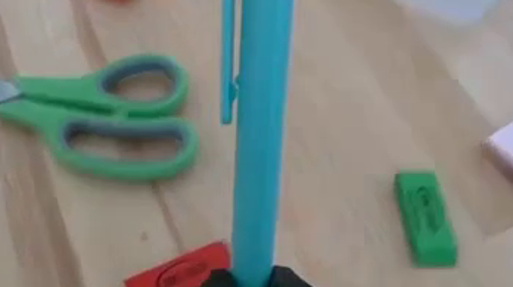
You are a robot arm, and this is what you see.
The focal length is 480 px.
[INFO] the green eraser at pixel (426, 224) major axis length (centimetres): 4.8
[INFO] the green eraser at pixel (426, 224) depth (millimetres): 225
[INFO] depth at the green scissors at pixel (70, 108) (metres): 0.239
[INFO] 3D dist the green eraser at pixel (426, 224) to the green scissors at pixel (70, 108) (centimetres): 18.3
